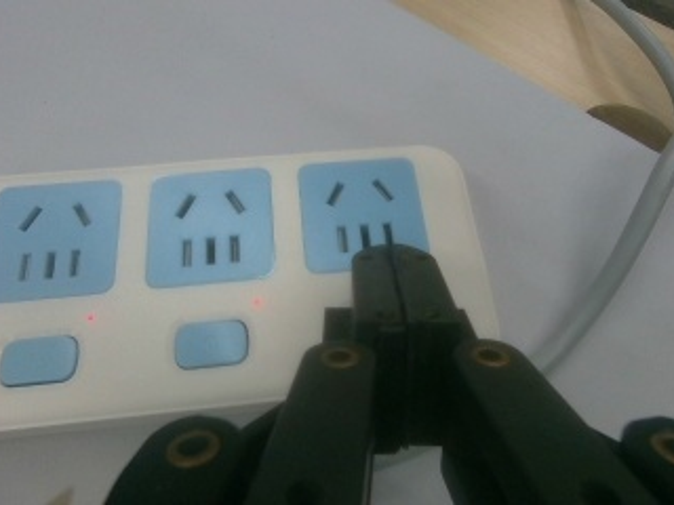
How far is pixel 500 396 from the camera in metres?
0.062

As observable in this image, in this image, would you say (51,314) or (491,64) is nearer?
(51,314)

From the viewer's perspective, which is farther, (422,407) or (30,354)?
(30,354)

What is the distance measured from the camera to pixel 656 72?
217 millimetres

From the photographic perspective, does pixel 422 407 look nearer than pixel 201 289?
Yes

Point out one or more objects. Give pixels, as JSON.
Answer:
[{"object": "grey cable", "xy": [641, 211]}]

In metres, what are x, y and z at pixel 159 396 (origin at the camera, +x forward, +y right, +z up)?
(0.112, -0.043, -0.035)

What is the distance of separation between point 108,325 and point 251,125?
0.306 ft

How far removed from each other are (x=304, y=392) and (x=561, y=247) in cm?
13.0

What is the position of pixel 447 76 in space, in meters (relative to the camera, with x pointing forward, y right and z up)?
(0.188, 0.046, 0.073)

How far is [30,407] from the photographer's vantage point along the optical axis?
11.1cm

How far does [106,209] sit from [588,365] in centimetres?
15.5

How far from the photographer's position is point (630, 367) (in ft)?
0.477

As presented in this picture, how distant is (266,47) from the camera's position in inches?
7.54

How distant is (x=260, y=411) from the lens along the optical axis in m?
0.119

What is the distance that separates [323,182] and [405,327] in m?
0.066

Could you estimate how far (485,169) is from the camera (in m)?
0.172

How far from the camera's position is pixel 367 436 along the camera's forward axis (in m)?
0.056
